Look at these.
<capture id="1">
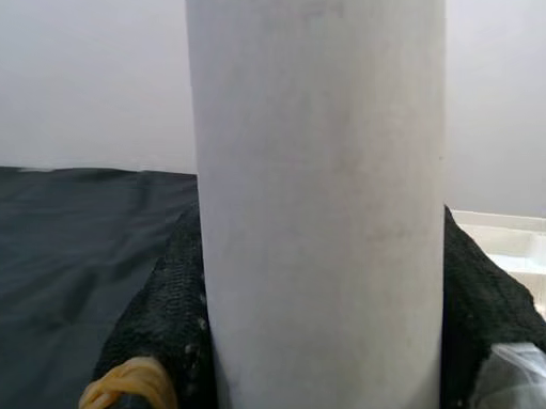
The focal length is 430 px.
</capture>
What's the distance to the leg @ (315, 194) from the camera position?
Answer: 53 mm
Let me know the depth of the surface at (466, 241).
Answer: 71 mm
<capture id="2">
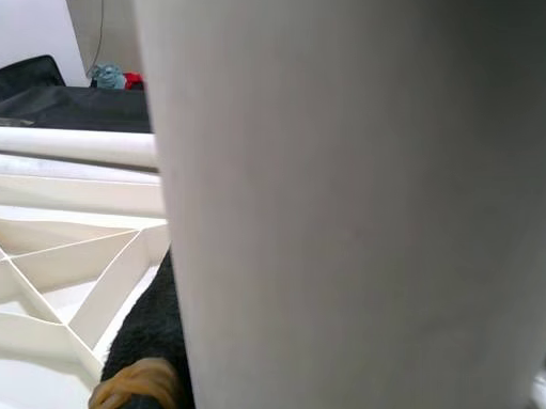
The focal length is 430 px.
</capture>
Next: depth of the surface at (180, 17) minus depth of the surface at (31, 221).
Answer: -309 mm
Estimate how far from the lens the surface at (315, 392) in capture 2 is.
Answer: 61 mm
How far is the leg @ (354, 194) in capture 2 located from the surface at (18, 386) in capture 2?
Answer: 266 mm
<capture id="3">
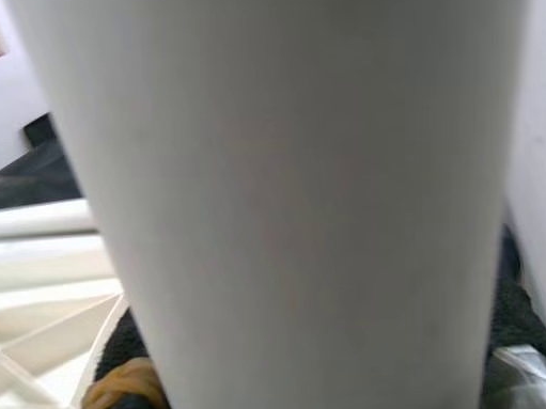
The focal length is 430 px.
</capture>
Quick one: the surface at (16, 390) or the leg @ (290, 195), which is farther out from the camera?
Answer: the surface at (16, 390)
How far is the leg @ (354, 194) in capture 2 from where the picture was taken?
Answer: 48 mm
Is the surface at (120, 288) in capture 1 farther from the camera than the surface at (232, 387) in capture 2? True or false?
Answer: true
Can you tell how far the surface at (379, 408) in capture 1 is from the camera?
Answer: 57 mm
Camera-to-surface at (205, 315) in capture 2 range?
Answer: 62 mm
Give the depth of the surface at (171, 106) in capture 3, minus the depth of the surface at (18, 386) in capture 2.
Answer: -197 mm
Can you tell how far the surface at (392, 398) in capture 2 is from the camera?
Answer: 61 mm
